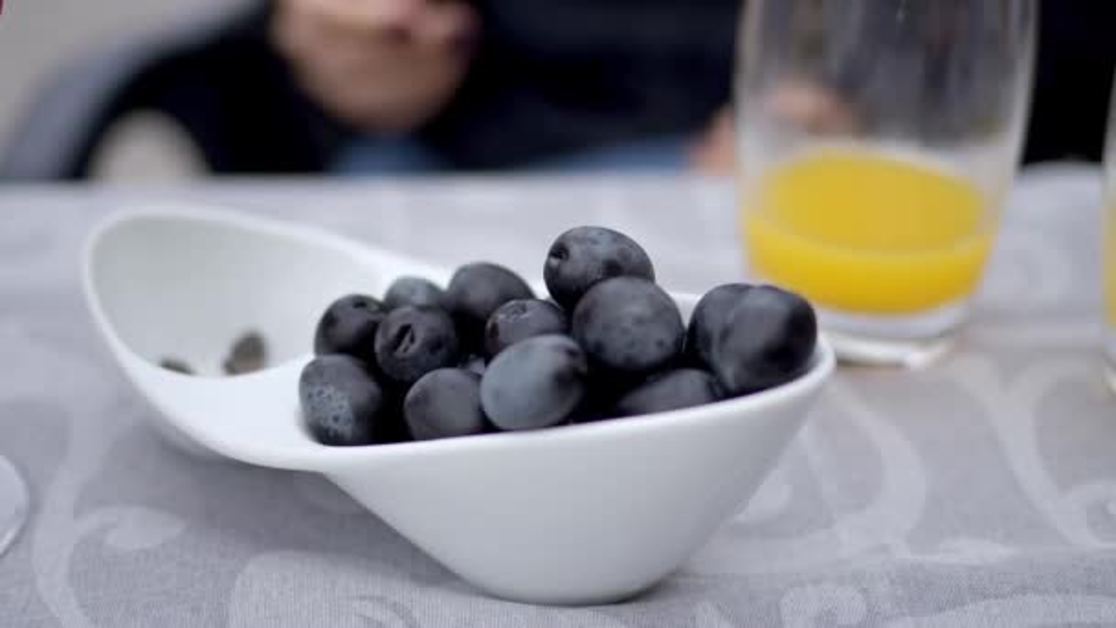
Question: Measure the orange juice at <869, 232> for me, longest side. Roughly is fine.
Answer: My estimate is 65 mm.

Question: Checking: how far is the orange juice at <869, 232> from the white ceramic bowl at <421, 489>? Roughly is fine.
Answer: Just about 169 mm.

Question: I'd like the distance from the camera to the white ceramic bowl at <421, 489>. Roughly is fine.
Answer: Depth: 333 mm.

